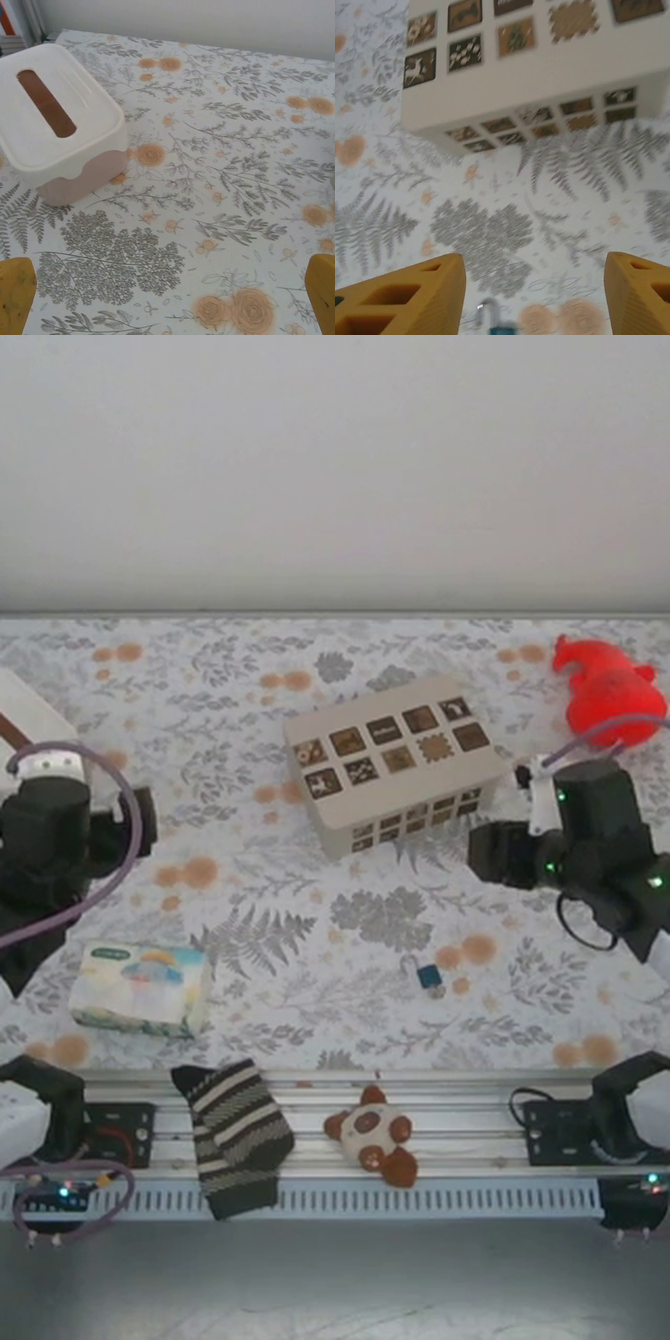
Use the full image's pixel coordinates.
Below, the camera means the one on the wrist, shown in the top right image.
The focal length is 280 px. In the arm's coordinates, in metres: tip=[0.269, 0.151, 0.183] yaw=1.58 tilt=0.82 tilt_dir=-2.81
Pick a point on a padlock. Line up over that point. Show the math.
Padlock: at (492, 317)
Going straight down, the gripper lands at: (597, 258)
Gap right in the image ≈ -0.103 m
Gap up in the image ≈ -0.054 m
Image right, in the arm's axes = (cos(yaw), sin(yaw)) = (cos(1.58), sin(1.58)) = (-0.009, 1.000)
Image up, in the arm's axes = (-sin(yaw), cos(yaw)) = (-1.000, -0.009)
Move = gap right × image right + gap up × image up = -0.103 × (-0.009, 1.000) + (-0.054) × (-1.000, -0.009) = (0.055, -0.103) m
Goal = tip + move = (0.269, 0.151) + (0.055, -0.103) = (0.324, 0.048) m
Length of the move = √(0.055² + (-0.103)²) = 0.117 m
Lined up to begin with (within 0.02 m)? 0.117 ≥ 0.02, so no
